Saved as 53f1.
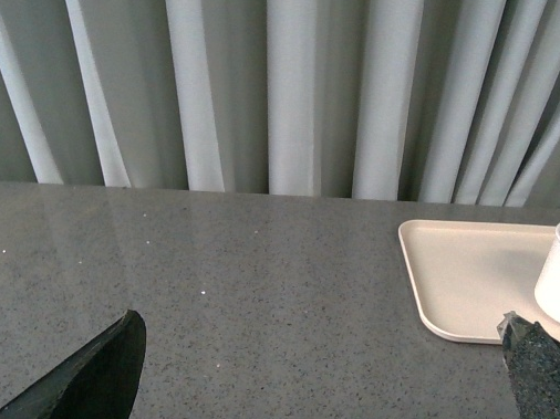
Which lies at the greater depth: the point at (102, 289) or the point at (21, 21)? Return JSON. {"answer": "point at (21, 21)"}
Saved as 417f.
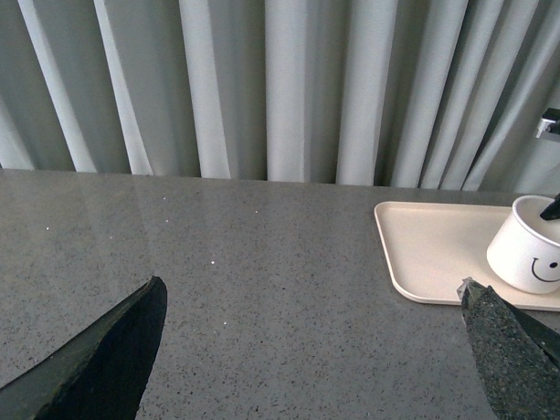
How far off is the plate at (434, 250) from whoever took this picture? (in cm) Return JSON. {"answer_cm": 51.2}
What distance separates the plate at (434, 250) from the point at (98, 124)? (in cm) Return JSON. {"answer_cm": 62.5}
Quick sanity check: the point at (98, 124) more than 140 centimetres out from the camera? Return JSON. {"answer": false}
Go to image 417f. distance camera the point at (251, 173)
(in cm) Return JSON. {"answer_cm": 73.2}
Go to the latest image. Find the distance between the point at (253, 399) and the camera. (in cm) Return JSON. {"answer_cm": 31.9}
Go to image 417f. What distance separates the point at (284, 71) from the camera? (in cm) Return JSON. {"answer_cm": 57.8}
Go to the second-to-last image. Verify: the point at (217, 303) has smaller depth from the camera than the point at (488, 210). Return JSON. {"answer": true}
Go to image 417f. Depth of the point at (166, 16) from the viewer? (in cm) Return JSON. {"answer_cm": 57.7}
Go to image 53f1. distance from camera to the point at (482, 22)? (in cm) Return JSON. {"answer_cm": 54.2}
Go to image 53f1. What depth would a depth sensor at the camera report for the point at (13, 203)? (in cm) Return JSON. {"answer_cm": 67.5}
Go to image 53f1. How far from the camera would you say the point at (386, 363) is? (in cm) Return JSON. {"answer_cm": 39.3}
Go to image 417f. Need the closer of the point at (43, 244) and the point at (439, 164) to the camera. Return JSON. {"answer": "point at (43, 244)"}
